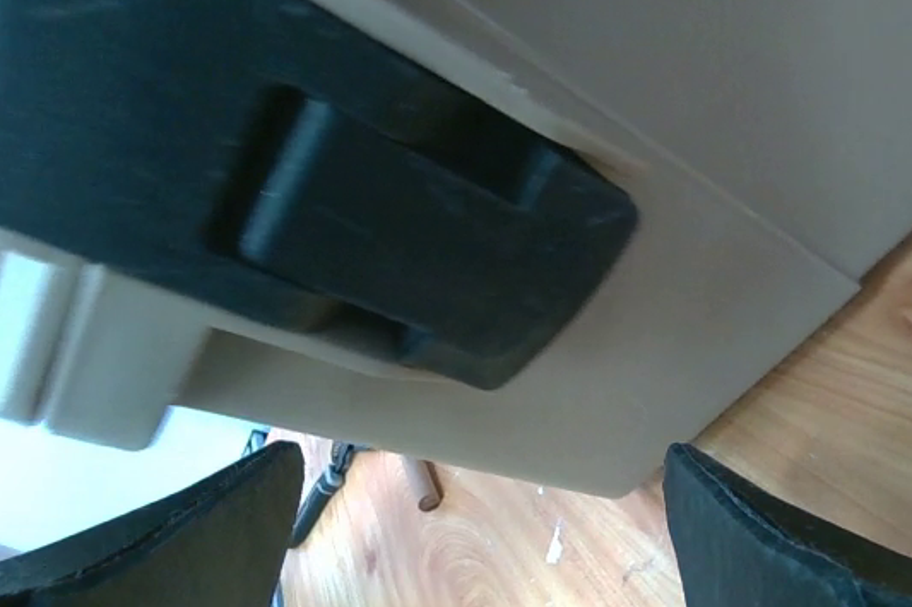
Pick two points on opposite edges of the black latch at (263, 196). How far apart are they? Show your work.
Physical size ≈ 4.6 cm
Endpoints: (222, 308), (331, 15)
Apparent size = √((331 - 222)² + (308 - 15)²) = 313 px
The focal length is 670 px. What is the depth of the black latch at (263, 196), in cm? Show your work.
Depth = focal length · physical size / apparent size = 670 · 4.6 / 313 = 9.8 cm
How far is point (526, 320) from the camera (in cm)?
12.4
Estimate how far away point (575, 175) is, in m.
0.108
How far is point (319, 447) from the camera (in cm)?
55.7
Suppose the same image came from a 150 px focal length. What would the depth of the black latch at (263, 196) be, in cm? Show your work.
Depth = focal length · physical size / apparent size = 150 · 4.6 / 313 = 2.2 cm
